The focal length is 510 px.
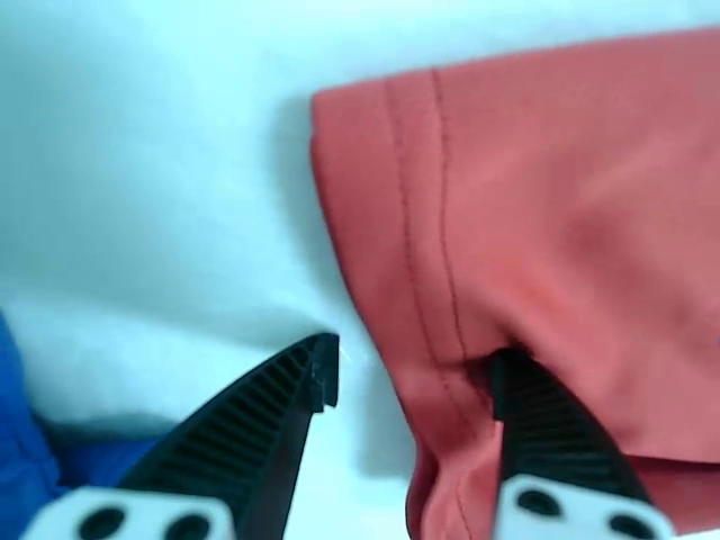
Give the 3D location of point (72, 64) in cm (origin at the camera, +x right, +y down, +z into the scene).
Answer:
(-5.1, -3.6, 9.0)

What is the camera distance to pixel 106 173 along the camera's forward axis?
103mm

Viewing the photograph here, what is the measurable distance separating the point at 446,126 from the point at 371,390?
0.08 meters

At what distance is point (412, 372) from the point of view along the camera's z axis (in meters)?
0.13

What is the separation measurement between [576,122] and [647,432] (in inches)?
3.67

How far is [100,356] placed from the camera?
0.14 metres

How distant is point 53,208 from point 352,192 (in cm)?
6.3

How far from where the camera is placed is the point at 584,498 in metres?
0.08

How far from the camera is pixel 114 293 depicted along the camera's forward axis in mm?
122

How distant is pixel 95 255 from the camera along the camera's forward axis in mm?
115

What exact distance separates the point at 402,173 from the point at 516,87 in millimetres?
26

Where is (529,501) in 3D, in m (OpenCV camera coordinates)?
(0.026, 0.035, 0.078)

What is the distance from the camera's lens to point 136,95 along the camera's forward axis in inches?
3.68

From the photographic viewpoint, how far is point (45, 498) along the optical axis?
137 millimetres

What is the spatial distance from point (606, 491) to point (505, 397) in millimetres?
27

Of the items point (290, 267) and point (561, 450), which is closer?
point (561, 450)

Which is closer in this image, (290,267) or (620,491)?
(620,491)

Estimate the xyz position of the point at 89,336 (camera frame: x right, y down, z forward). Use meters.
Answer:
(-0.069, 0.017, 0.131)

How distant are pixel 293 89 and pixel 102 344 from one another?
0.280 feet

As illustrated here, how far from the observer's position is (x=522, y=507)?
0.251ft

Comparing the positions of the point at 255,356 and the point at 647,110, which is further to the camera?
the point at 255,356
